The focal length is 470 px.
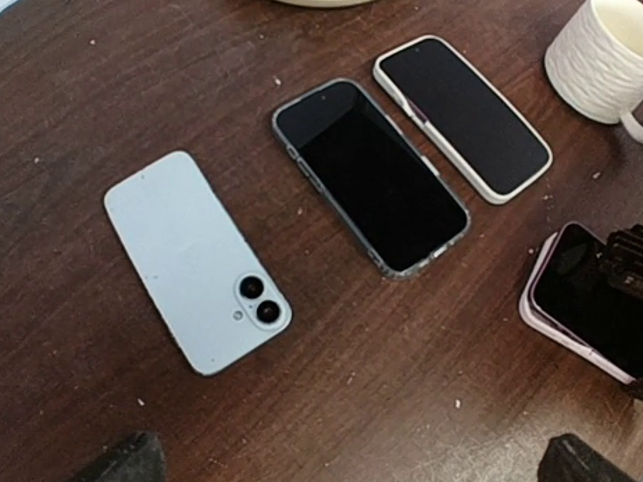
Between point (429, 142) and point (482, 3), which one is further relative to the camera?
point (482, 3)

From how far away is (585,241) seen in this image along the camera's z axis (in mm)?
295

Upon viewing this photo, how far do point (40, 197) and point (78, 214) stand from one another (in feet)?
0.12

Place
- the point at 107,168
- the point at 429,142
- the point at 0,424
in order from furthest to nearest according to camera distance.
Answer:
1. the point at 429,142
2. the point at 107,168
3. the point at 0,424

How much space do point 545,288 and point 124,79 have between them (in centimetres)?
35.5

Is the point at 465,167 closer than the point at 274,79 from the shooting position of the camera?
Yes

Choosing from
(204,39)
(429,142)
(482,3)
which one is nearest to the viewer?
(429,142)

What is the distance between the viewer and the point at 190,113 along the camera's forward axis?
0.34m

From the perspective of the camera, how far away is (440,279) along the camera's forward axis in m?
0.30

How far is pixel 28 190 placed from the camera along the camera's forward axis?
305 millimetres

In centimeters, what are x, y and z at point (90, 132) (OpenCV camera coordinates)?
(-17.8, -8.2, 32.5)

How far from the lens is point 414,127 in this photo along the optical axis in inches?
13.51

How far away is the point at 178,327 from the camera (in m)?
0.27

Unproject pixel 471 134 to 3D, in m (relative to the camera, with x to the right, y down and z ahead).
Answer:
(0.112, -0.080, 0.331)

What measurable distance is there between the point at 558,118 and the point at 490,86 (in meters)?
0.07

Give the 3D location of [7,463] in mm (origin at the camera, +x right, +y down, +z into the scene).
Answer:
(-207, 146, 237)

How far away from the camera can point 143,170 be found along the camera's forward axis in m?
0.31

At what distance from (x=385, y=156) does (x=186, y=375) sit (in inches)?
7.73

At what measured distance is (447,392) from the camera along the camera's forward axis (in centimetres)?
27.5

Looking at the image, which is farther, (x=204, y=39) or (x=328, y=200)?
(x=204, y=39)

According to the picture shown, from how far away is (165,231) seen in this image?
29.4 centimetres

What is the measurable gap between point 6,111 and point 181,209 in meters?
0.20

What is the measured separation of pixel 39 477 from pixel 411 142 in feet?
1.14
